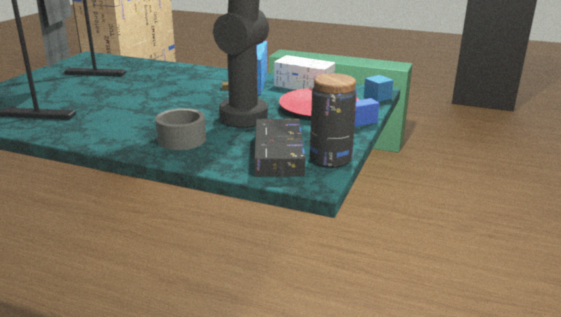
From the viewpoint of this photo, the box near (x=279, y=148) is 94.1 cm away.
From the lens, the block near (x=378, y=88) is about 124.4 cm away.
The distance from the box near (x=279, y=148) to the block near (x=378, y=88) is 40.8 cm.
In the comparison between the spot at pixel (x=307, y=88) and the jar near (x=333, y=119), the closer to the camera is the jar near (x=333, y=119).
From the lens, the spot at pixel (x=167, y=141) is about 101.4 cm away.
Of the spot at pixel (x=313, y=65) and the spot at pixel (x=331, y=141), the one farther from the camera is the spot at pixel (x=313, y=65).
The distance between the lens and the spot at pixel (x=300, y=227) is 219.0 cm.
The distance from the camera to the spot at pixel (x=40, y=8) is 117.6 cm.
